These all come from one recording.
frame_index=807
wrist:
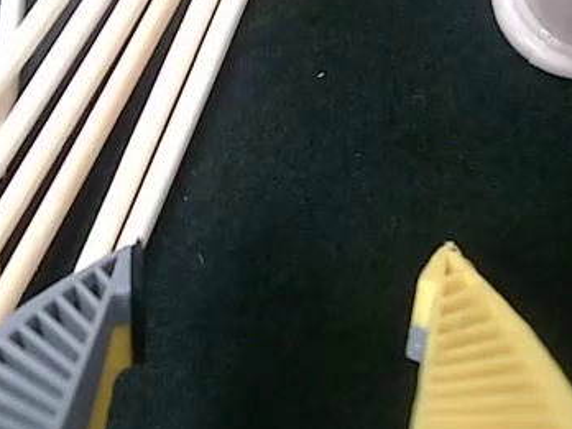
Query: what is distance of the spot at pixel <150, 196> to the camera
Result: Estimated at 0.157m.
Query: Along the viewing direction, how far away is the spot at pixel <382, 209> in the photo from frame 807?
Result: 0.161m from the camera.
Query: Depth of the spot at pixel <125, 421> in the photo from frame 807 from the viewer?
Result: Roughly 0.151m from the viewpoint.
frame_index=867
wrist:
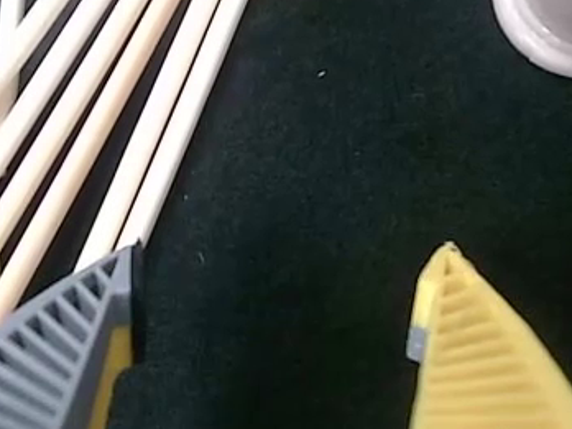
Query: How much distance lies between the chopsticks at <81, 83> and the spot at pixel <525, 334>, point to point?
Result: approx 0.100m
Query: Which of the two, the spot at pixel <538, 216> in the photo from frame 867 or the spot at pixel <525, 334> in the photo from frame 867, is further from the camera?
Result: The spot at pixel <538, 216> in the photo from frame 867 is further.
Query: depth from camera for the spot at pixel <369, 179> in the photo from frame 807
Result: It's about 0.162m away.
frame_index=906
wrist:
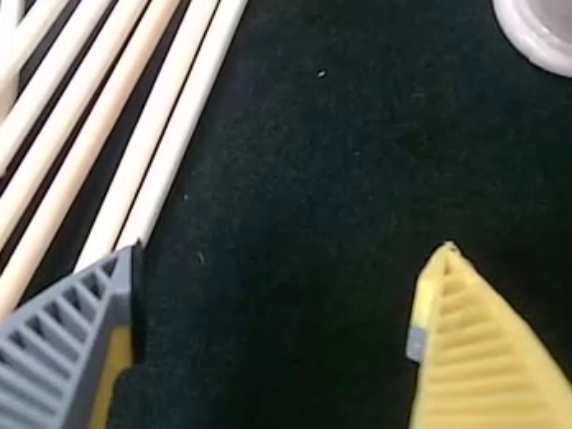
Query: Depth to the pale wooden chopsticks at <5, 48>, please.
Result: Estimated at 0.159m.
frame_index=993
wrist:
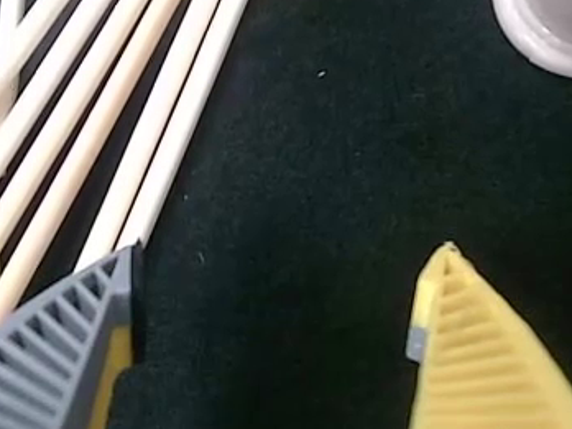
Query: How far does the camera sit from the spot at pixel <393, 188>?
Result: Depth: 0.162m.
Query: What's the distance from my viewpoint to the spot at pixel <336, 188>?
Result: The camera is 0.161m from the spot at pixel <336, 188>.
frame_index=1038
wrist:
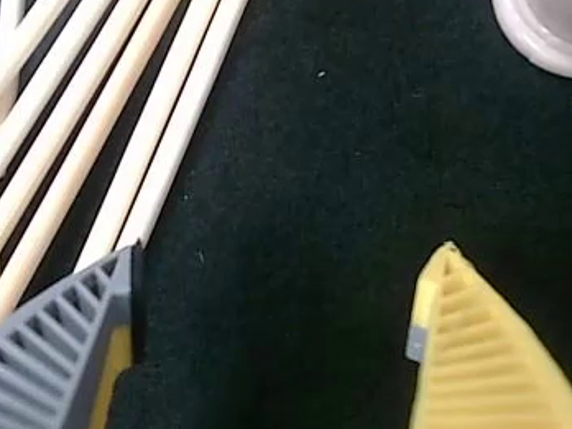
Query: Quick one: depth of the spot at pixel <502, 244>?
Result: The depth is 0.160m.
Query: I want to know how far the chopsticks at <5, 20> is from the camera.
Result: That's 0.164m.
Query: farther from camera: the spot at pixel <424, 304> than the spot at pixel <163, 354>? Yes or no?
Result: No.
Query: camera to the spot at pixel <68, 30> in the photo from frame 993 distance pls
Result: Somewhere near 0.161m.
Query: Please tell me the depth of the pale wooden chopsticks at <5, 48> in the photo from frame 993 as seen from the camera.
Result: 0.159m from the camera.
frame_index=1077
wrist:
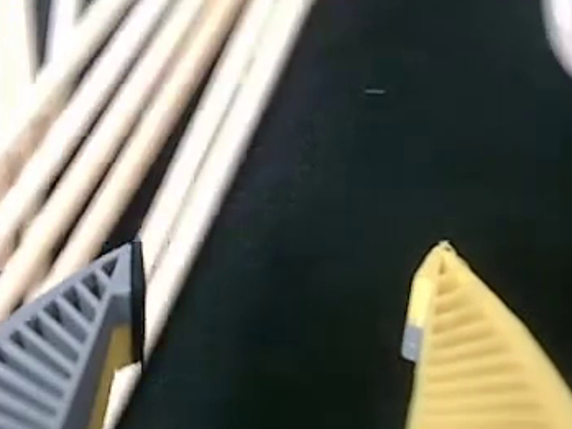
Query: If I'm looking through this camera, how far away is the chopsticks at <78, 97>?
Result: 0.160m.
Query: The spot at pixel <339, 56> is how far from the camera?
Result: 0.170m, roughly.
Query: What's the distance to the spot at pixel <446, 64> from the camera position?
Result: It's roughly 0.170m from the lens.
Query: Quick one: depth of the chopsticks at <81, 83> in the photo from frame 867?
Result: The depth is 0.158m.
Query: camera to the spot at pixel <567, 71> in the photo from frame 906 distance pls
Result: Approximately 0.166m.
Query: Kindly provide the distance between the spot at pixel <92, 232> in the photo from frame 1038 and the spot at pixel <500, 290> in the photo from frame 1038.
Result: 0.083m
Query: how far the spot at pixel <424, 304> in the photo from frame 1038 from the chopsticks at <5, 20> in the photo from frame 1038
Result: Roughly 0.112m in a straight line.
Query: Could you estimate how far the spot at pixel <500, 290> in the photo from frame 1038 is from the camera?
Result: 0.158m, roughly.
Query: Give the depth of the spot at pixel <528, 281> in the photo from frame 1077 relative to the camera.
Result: Depth: 0.161m.
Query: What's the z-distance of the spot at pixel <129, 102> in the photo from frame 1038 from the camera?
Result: The camera is 0.164m from the spot at pixel <129, 102> in the photo from frame 1038.
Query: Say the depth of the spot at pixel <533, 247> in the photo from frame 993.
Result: It's roughly 0.160m from the lens.
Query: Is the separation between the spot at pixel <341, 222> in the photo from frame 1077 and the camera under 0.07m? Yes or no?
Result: No.
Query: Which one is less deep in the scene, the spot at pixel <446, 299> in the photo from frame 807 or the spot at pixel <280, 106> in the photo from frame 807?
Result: That would be the spot at pixel <446, 299> in the photo from frame 807.
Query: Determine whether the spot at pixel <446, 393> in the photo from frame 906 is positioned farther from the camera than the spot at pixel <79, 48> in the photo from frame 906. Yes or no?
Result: No.
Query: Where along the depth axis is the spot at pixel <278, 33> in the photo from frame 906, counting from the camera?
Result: Approximately 0.168m.
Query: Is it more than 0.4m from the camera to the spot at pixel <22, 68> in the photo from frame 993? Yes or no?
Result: No.
